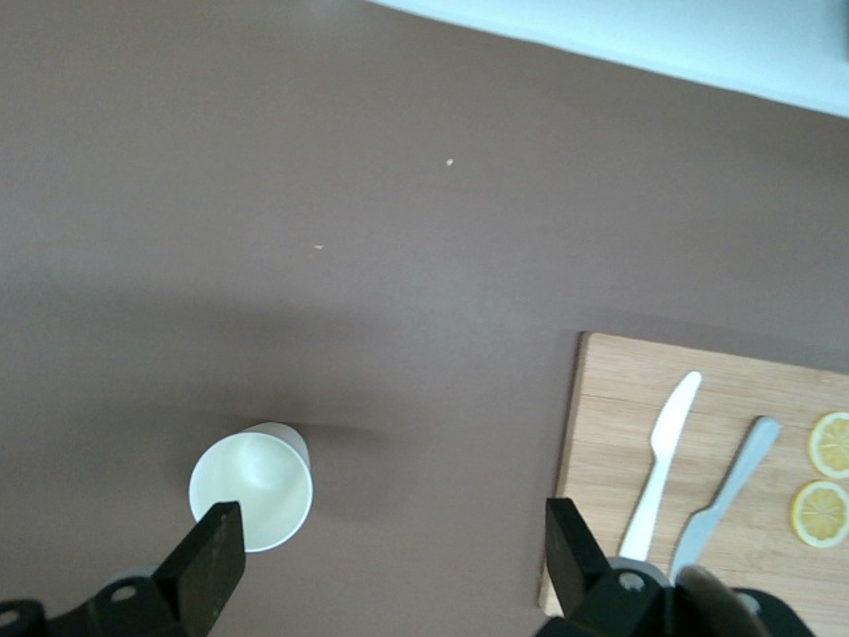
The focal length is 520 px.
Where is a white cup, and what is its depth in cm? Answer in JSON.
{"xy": [258, 467], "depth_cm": 40.0}
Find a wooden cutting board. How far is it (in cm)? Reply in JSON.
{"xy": [626, 377], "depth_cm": 42.6}
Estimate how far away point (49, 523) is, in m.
0.38
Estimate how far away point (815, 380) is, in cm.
44.6
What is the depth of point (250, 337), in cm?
40.2
